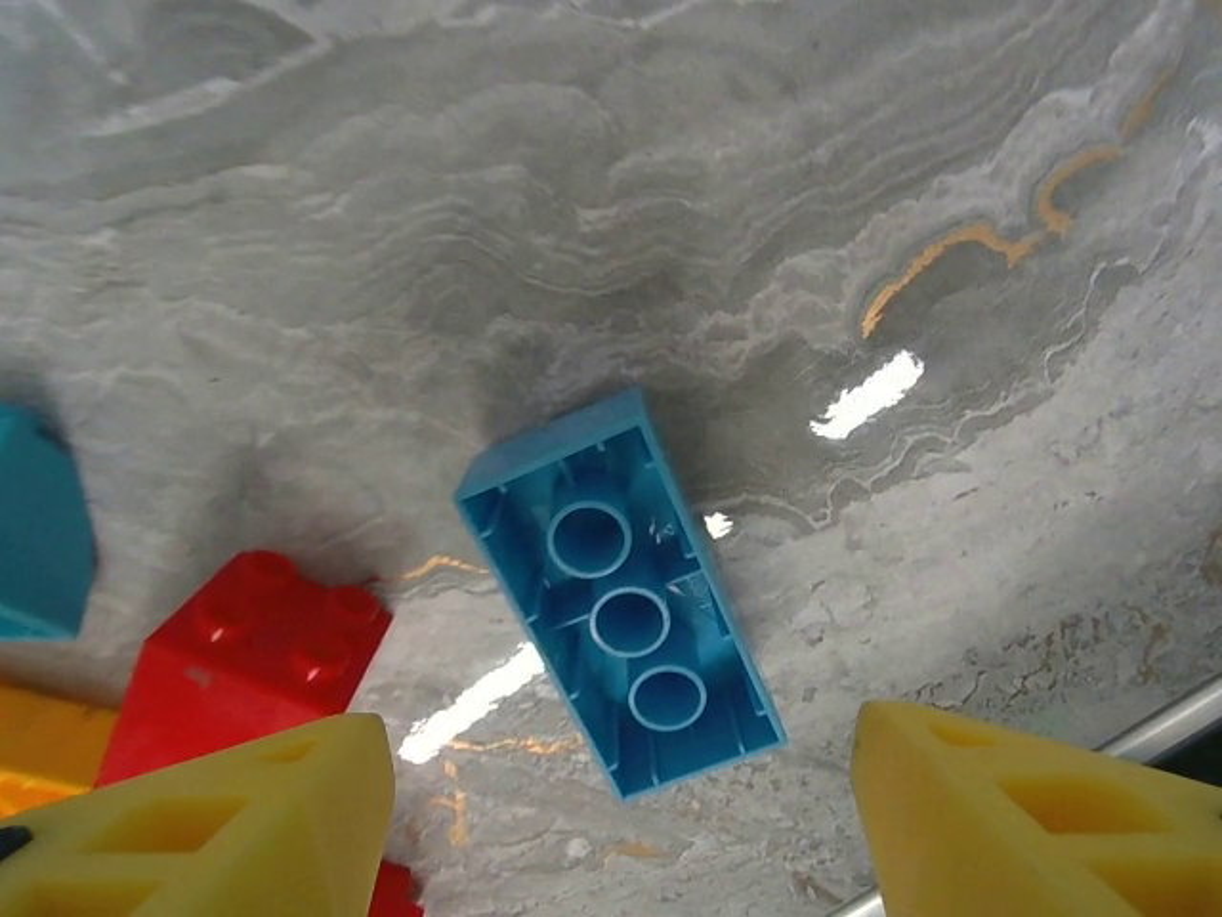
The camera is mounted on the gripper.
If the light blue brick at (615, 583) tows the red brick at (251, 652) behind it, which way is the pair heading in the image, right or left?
Right
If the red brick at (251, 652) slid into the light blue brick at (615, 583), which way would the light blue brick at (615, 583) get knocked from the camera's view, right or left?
Right
